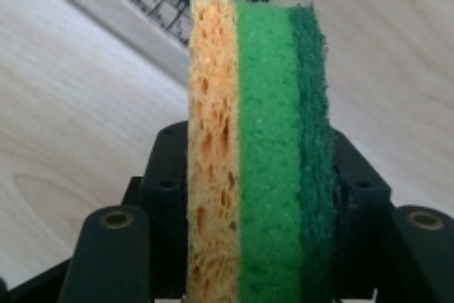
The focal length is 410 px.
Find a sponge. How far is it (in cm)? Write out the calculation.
Location: (259, 160)
Edges: (188, 173), (331, 175)
Apparent span = sqrt((331 - 188)^2 + (175 - 173)^2) = 143 px
True span ≈ 2.5 cm
Distance = focal length * true span / apparent span = 410 * 2.5 / 143 = 7.2 cm
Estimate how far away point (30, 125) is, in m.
0.227
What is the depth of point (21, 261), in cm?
21.9
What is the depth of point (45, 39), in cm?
23.2
